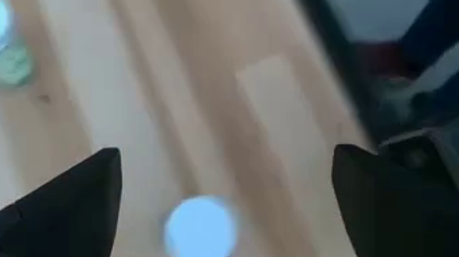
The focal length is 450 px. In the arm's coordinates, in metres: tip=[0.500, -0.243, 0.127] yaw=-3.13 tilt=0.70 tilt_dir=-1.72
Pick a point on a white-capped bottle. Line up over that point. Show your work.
White-capped bottle: pixel (201, 232)
Going straight down, the gripper lands at: (189, 194)
Error right in the image ≈ 0.004 m
Error up in the image ≈ -0.014 m
Image right, in the arm's axes = (cos(yaw), sin(yaw)) = (cos(-3.13), sin(-3.13)) = (-1.000, -0.012)
Image up, in the arm's axes = (-sin(yaw), cos(yaw)) = (0.012, -1.000)
Move = error right × image right + error up × image up = 0.004 × (-1.000, -0.012) + (-0.014) × (0.012, -1.000) = (-0.004, 0.014) m
Goal = tip + move = (0.500, -0.243) + (-0.004, 0.014) = (0.496, -0.229) m
Distance to move = √((-0.004)² + 0.014²) = 0.015 m
Lined up to begin with (within 0.02 m)? 0.015 < 0.02, so yes
